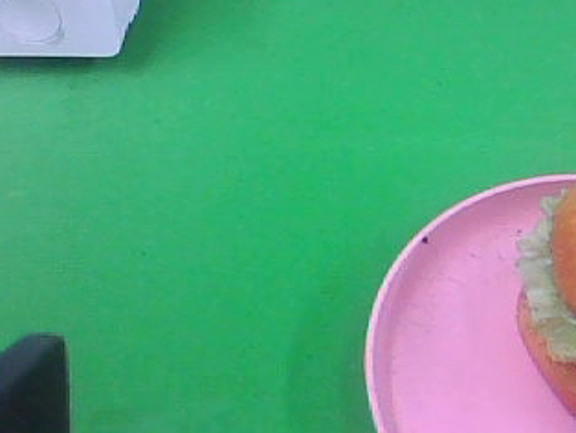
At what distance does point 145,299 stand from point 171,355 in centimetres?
3.3

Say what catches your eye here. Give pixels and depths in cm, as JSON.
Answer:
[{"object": "round pink plate", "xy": [455, 391], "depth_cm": 38.8}]

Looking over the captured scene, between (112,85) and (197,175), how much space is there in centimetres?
8.9

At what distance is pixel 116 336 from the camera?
1.373 feet

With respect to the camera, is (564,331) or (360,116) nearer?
(564,331)

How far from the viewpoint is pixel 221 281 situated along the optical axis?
1.426 feet

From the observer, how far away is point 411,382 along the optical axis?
39.1 cm

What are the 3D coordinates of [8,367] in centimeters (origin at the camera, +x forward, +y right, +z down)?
(10.5, -3.1, 1.7)

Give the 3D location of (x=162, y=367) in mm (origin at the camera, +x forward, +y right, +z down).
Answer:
(407, -54, 65)

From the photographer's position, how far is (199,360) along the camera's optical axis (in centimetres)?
40.8

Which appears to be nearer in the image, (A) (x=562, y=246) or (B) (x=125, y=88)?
(A) (x=562, y=246)

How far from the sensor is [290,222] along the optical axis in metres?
0.46

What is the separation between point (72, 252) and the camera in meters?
0.45

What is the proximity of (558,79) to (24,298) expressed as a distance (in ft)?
1.02

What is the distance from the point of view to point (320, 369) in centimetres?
40.3

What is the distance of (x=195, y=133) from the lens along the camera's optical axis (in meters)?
0.50

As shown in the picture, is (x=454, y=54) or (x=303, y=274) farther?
(x=454, y=54)

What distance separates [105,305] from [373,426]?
13.5cm
